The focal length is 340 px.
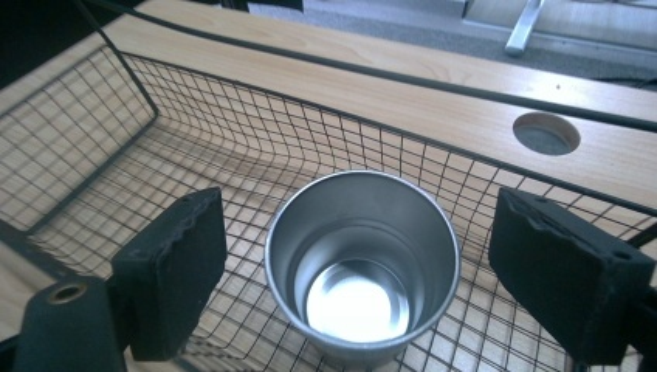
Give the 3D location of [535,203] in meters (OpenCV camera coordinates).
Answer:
(0.049, 0.004, 0.079)

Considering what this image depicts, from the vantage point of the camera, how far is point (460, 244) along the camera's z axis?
22.3 cm

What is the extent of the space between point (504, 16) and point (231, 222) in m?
1.741

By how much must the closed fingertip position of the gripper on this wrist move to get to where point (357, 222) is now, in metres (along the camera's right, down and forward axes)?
(0.008, 0.015, 0.083)

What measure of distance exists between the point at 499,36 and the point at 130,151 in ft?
5.456

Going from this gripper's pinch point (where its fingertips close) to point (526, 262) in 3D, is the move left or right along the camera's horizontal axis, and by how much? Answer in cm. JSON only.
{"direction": "right", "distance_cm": 3.7}

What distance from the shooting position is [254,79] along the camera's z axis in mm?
353

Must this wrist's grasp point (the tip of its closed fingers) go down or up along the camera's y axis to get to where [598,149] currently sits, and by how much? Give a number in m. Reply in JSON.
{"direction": "up", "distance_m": 0.035}

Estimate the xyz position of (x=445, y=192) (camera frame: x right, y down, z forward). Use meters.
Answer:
(0.087, 0.006, 0.250)

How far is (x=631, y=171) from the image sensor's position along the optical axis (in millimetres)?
247

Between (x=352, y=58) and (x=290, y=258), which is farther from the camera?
(x=352, y=58)

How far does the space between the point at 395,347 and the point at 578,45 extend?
1.743m

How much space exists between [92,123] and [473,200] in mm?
361

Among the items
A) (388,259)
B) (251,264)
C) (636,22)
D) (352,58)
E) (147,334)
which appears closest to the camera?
(147,334)

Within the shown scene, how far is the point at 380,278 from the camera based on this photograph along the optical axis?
0.688 feet

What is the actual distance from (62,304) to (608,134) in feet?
1.147

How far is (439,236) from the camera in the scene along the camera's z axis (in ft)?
0.534

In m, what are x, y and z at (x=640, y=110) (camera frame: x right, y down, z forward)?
(0.264, -0.063, 0.283)

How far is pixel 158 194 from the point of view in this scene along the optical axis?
273 mm

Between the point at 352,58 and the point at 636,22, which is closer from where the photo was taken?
the point at 352,58

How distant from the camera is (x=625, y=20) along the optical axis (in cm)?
143.2

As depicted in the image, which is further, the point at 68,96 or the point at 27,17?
the point at 27,17

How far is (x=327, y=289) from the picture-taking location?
8.22 inches

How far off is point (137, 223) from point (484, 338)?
251mm

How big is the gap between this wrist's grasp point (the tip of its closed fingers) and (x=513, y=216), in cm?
4.8

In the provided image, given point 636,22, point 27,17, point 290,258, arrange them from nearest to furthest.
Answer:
point 290,258 < point 27,17 < point 636,22

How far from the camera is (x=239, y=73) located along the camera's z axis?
0.363m
